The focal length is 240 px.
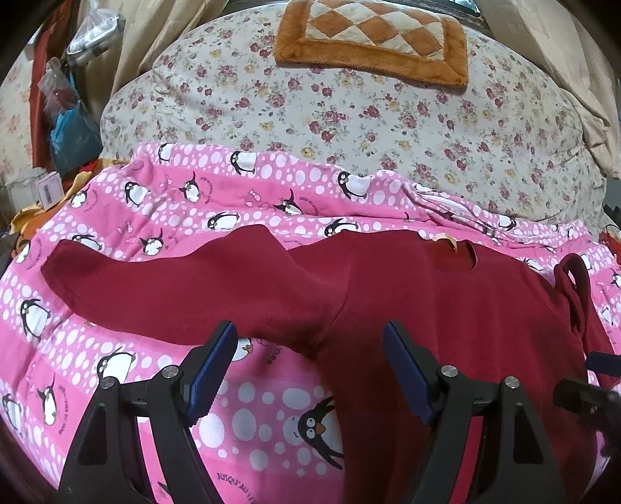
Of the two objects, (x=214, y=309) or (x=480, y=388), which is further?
(x=214, y=309)

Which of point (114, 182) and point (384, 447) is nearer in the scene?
point (384, 447)

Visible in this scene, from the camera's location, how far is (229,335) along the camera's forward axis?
0.335 feet

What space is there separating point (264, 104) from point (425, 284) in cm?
43.0

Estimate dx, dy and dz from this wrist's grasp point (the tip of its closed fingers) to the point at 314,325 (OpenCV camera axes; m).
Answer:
(0.003, 0.013, 0.041)

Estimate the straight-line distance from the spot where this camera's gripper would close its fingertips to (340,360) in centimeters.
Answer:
4.4

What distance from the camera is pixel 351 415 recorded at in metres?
0.125

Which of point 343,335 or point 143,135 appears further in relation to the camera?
point 143,135

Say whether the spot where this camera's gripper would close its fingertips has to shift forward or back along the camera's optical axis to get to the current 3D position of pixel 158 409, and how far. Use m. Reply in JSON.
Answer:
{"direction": "back", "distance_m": 0.079}

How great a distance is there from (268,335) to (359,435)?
0.315 ft

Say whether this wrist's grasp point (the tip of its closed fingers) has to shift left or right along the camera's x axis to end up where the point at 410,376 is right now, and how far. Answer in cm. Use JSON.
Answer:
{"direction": "right", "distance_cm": 3.8}

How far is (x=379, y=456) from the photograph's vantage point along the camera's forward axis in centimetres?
10.2

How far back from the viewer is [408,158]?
1.214 feet

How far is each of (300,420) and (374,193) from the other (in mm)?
325

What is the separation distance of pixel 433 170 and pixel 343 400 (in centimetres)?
39.1

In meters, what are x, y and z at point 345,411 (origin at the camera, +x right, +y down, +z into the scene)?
(0.022, 0.094, 0.126)

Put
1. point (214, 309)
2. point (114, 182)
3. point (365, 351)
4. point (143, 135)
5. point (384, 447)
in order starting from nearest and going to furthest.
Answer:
point (384, 447), point (365, 351), point (214, 309), point (114, 182), point (143, 135)

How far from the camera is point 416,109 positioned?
1.201 feet

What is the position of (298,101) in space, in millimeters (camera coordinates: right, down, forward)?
(-24, -303, 383)

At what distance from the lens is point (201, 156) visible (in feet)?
1.254

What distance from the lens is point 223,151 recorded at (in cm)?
38.3

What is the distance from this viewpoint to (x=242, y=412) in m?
0.134

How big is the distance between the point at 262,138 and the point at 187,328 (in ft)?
1.196

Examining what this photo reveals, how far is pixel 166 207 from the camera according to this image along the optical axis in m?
0.352

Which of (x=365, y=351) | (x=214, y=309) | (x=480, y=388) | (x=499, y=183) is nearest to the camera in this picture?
(x=480, y=388)

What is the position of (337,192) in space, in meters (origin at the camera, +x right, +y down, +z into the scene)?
(0.042, -0.106, 0.361)

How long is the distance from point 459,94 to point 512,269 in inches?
14.30
